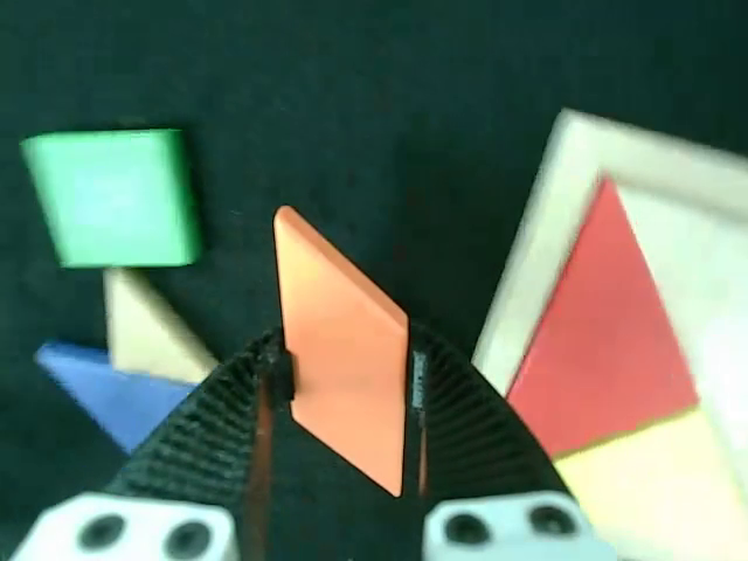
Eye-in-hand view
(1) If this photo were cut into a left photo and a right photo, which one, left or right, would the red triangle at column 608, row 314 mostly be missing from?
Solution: left
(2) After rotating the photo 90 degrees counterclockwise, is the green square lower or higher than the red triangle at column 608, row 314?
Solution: lower
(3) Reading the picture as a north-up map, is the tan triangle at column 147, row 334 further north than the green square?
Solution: no
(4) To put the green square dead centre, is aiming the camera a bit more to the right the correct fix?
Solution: no
